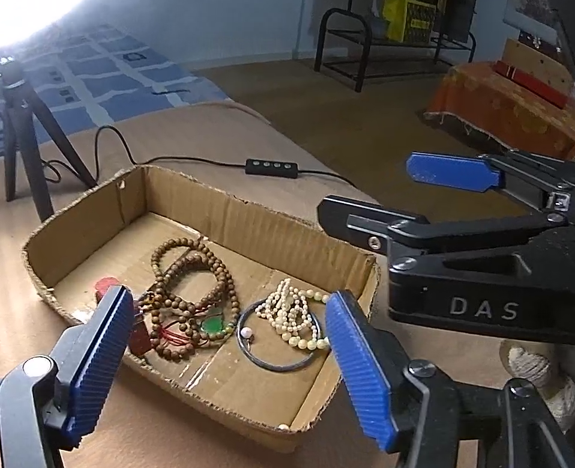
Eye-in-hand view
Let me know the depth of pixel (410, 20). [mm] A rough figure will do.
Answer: 1796 mm
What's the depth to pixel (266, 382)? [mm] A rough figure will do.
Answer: 265 mm
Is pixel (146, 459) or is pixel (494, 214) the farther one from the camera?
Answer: pixel (494, 214)
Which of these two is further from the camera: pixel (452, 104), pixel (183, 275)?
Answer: pixel (452, 104)
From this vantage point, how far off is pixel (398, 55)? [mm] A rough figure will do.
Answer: 2388 mm
